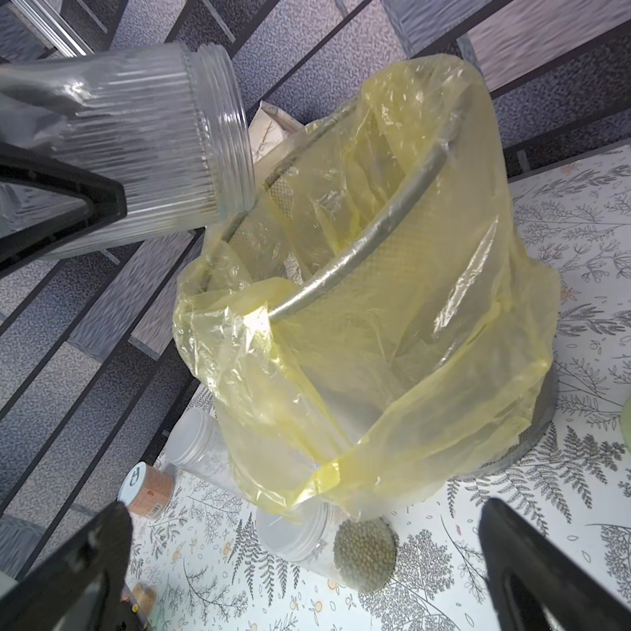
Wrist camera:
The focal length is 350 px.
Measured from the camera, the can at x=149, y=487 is 61.4 cm away.
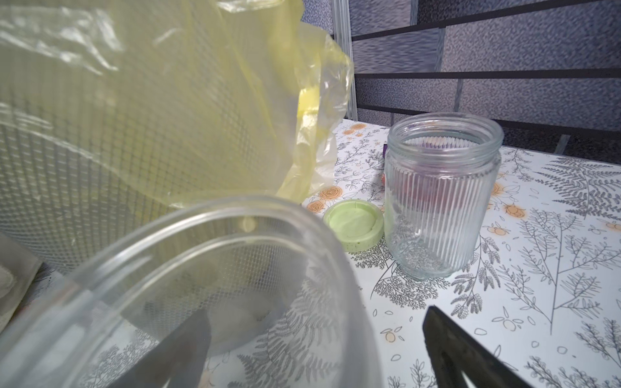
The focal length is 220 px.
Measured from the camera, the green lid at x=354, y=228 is 28.0 cm away.
